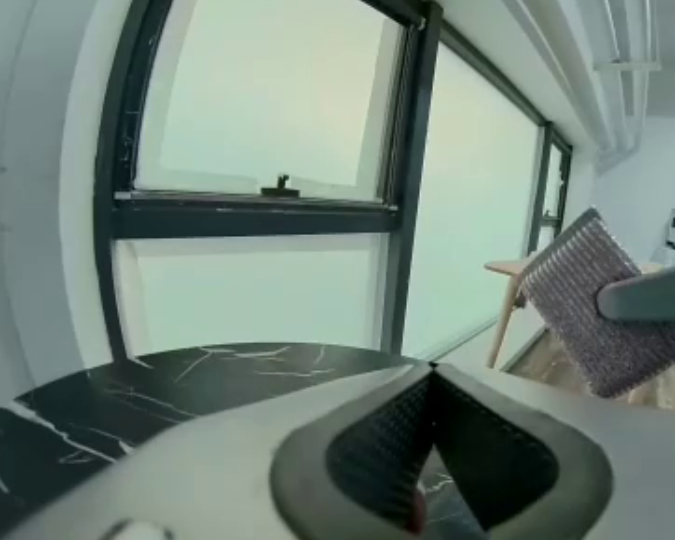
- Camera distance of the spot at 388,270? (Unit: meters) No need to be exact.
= 1.11
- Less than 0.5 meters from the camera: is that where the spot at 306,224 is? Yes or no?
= no
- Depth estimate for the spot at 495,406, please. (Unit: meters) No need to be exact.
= 0.07
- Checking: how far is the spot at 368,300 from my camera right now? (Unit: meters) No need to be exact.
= 1.17
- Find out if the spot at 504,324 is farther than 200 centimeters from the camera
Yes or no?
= no
